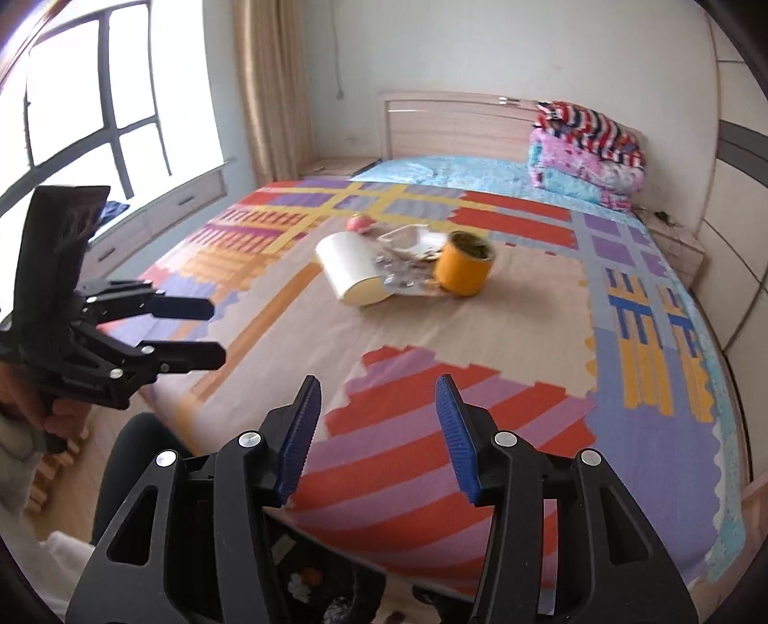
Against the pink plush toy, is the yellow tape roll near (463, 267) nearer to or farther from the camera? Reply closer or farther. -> closer
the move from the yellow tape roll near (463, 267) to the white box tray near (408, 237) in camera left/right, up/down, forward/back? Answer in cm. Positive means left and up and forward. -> (+3.6, +4.4, +8.0)
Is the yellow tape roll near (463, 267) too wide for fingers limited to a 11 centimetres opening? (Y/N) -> N
